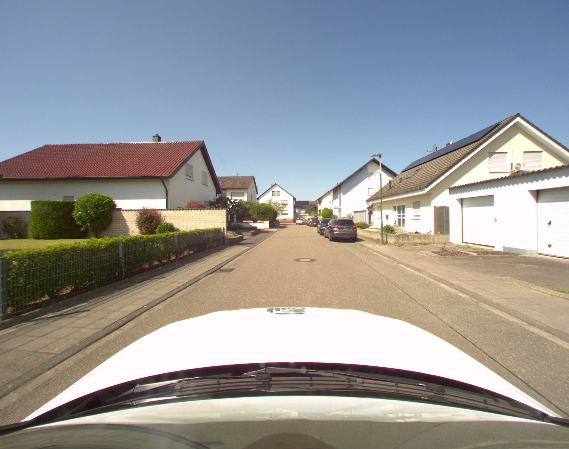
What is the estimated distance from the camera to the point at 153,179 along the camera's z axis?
54.4ft

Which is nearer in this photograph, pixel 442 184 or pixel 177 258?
pixel 177 258

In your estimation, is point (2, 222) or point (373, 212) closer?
point (2, 222)

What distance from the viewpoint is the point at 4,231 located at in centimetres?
1336

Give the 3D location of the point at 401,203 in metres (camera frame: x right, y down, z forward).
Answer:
(9.75, -1.74, 20.08)

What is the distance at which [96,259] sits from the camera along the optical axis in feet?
18.1

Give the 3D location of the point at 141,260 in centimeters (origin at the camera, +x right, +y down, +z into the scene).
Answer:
(-404, 98, 677)

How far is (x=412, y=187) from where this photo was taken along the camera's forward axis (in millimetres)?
16874

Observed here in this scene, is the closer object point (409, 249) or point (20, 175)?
point (409, 249)

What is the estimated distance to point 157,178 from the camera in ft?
52.1

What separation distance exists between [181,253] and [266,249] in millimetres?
4070

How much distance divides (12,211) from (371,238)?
22181 millimetres

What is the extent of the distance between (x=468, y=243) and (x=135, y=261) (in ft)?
44.6

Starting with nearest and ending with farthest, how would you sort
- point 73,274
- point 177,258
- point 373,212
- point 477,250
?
1. point 73,274
2. point 177,258
3. point 477,250
4. point 373,212

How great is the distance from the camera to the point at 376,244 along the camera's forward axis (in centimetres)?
1364

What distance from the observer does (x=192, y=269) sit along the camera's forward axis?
7.27m

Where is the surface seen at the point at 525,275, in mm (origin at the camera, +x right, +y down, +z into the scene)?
(5869, 1232, 5931)

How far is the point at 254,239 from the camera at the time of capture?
17183mm

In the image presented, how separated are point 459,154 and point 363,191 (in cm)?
2609

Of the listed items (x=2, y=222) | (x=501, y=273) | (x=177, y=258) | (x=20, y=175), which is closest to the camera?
(x=501, y=273)

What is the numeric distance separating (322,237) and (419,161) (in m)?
13.1

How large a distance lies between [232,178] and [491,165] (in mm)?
43076

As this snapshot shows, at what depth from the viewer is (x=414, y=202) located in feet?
58.3
